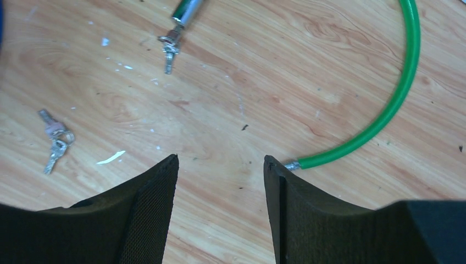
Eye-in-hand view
1. Which direction and how far sideways to align the fingertips with the key at (59,144)?
[A] 0.191 metres to the right [B] 0.191 metres to the left
B
2. What is the forward (approach-axis) distance from the jaw tips to the key at (59,144)?
[A] 0.165 metres [B] 0.725 metres [C] 0.346 metres [D] 0.079 metres
D
